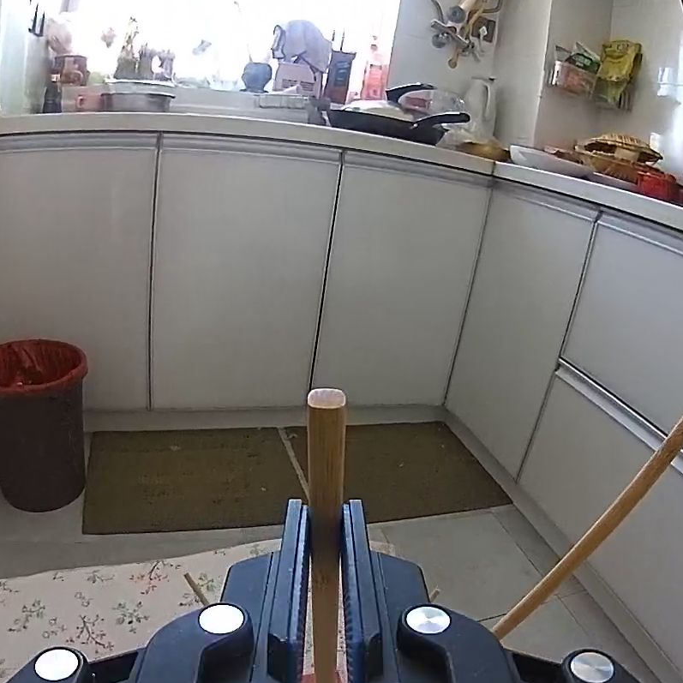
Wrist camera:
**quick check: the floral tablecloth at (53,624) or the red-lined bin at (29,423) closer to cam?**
The floral tablecloth

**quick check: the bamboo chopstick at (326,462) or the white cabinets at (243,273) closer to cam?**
The bamboo chopstick

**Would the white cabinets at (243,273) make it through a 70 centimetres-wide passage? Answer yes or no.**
Yes

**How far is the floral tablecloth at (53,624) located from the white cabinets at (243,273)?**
86.2 centimetres

